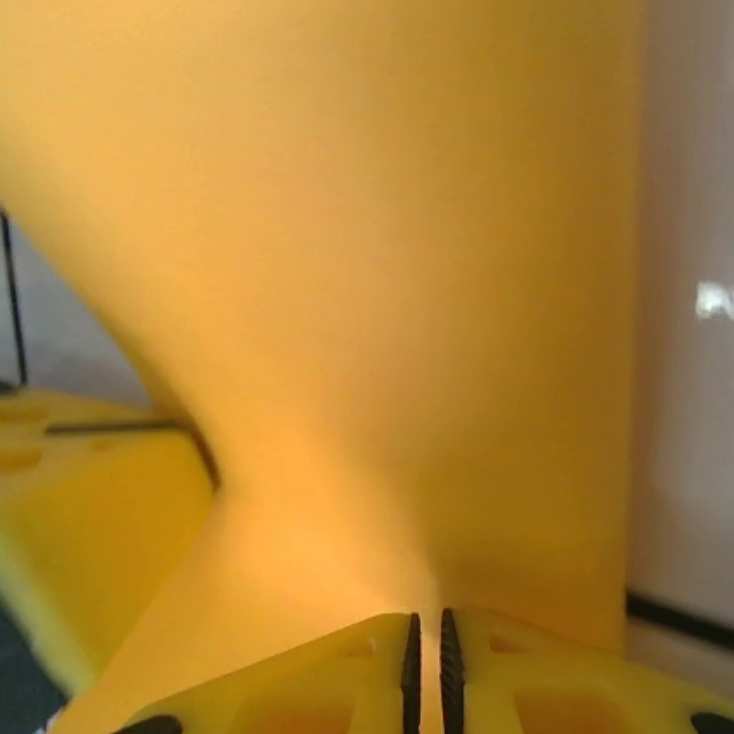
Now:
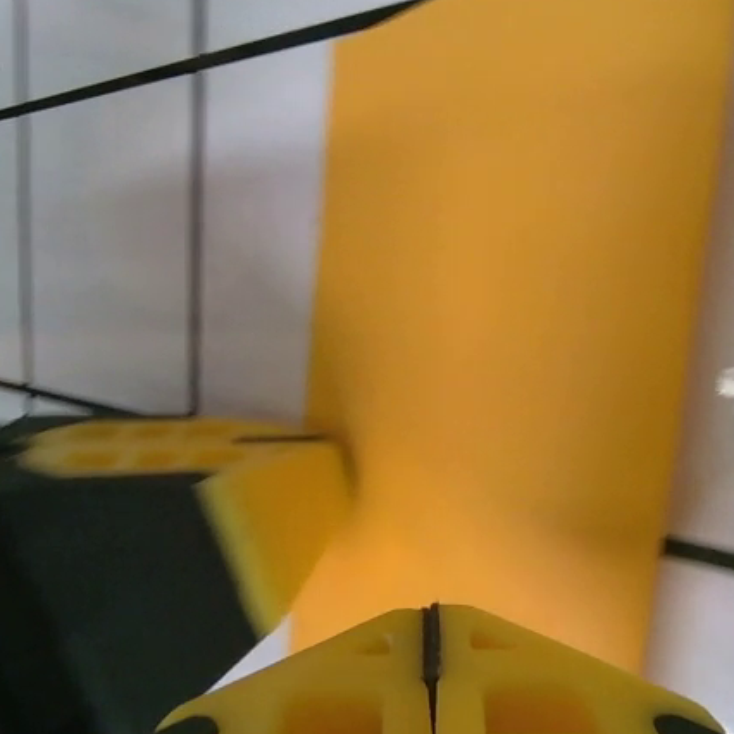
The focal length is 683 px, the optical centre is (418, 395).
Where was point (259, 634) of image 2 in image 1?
[55, 692]
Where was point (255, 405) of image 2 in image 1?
[87, 369]
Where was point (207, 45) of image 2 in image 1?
out of view
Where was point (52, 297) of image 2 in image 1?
out of view
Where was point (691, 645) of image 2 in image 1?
hidden
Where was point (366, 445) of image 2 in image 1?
[211, 427]
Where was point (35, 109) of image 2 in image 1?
out of view
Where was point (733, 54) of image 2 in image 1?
out of view
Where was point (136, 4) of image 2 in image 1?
out of view
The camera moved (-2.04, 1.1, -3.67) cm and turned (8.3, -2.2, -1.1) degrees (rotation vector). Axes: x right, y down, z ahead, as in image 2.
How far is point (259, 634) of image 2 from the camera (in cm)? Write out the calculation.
Match in image 1: (55, 692)
Lens distortion: small
With the camera's turn undone = (55, 692) rotated by (-8.3, 2.2, 1.1) degrees = (55, 803)
Parallax in x = 55 - 259 = -204 px
Pixels from centre = 55 - 418 = -363 px
Depth = (focal length · move right - pixels from centre · move ahead) / parallax = (683 · (-2.04) - (-363) · (-3.67)) / (-204) = (-1393.32 - 1332.21) / (-204) = -2725.53 / (-204) = 13.4 cm
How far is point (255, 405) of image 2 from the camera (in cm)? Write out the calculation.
Match in image 1: (87, 369)
Lens distortion: small
With the camera's turn undone = (87, 369) rotated by (-8.3, 2.2, 1.1) degrees = (117, 462)
Parallax in x = 117 - 255 = -138 px
Pixels from centre = 117 - 418 = -301 px
Depth = (focal length · move right - pixels from centre · move ahead) / parallax = (683 · (-2.04) - (-301) · (-3.67)) / (-138) = (-1393.32 - 1104.67) / (-138) = -2497.99 / (-138) = 18.1 cm
